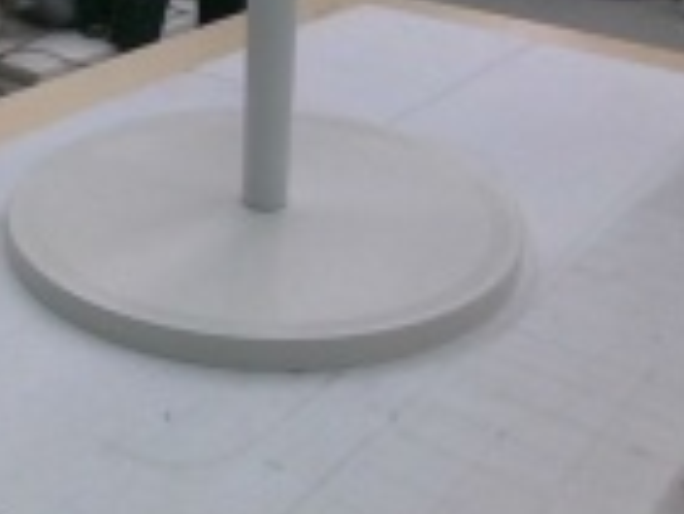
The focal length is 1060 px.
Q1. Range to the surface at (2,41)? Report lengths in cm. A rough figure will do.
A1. 245 cm

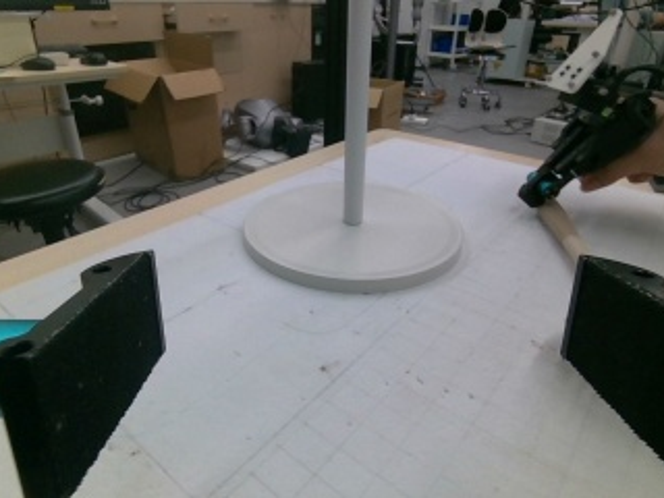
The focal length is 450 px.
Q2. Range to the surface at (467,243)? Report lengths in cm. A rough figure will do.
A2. 43 cm

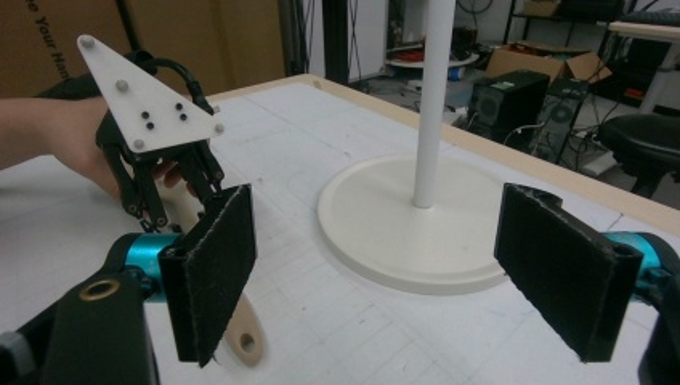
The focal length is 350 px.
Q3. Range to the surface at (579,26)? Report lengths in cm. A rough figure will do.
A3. 288 cm

